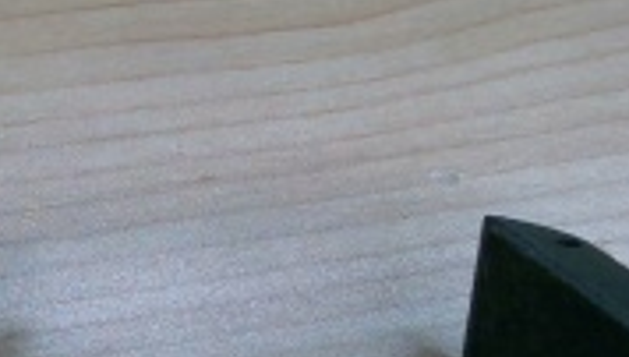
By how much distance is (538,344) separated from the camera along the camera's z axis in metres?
0.109

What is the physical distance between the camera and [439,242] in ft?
0.578

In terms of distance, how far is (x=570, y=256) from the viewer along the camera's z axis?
0.369 ft

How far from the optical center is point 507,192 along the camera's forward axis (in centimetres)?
18.7
